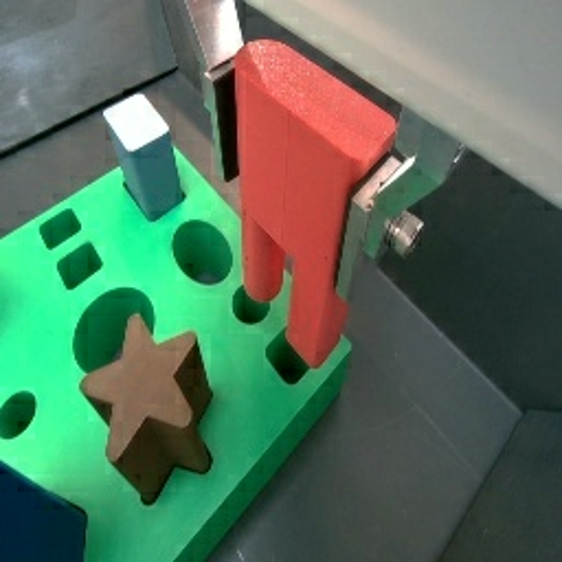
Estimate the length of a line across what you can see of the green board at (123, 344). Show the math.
Actual size ~ 23.3 cm
Edge pixels: (22, 229), (255, 494)
Size in the image = sqrt((255 - 22)**2 + (494 - 229)**2) = 353 px
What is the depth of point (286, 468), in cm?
23.1
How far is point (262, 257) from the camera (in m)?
0.175
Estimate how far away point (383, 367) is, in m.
0.265
